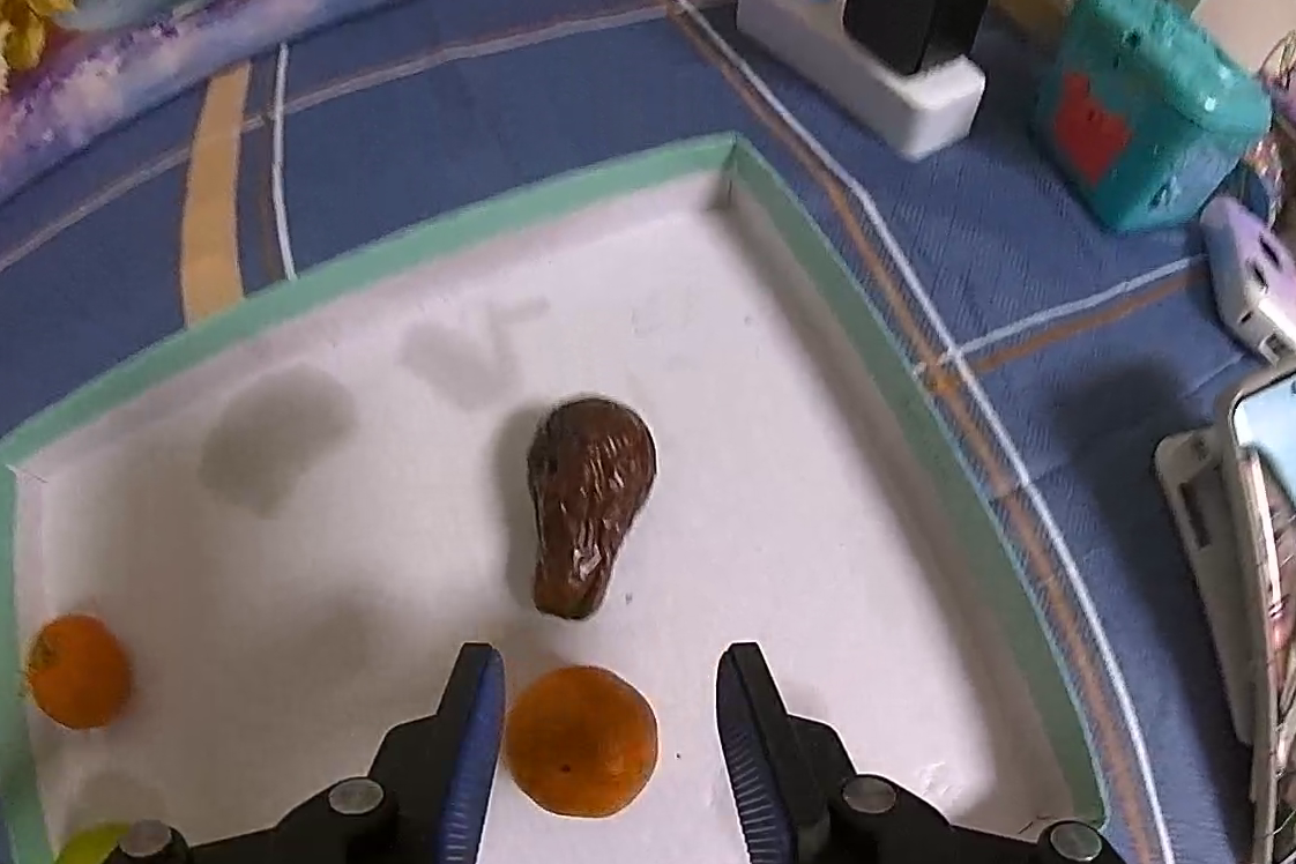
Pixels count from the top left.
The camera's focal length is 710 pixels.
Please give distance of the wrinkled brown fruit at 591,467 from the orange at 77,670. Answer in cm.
16.2 cm
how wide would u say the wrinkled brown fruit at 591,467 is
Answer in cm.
2.5 cm
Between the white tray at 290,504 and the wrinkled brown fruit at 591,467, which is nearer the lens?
the wrinkled brown fruit
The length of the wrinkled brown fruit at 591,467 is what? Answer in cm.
5.3 cm
